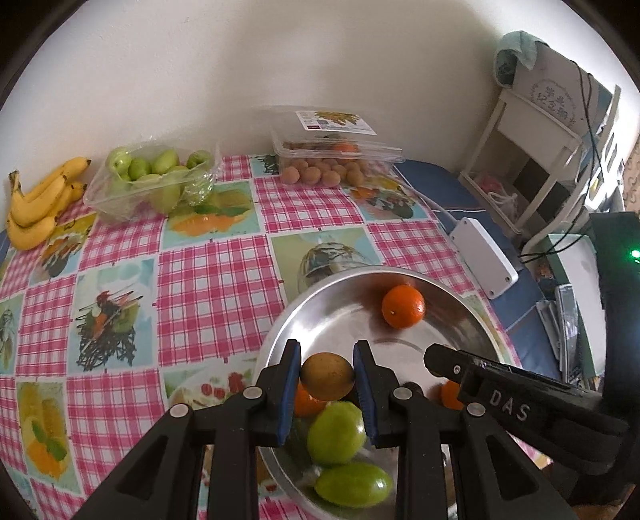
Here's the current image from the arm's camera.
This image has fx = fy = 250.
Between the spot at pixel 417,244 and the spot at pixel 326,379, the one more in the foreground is the spot at pixel 326,379.
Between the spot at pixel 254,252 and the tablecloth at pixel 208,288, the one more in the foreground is the tablecloth at pixel 208,288.
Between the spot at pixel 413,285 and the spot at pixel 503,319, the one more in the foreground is the spot at pixel 413,285.
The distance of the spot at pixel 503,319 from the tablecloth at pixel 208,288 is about 36.2 cm.
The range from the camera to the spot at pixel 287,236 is 26.6 cm.
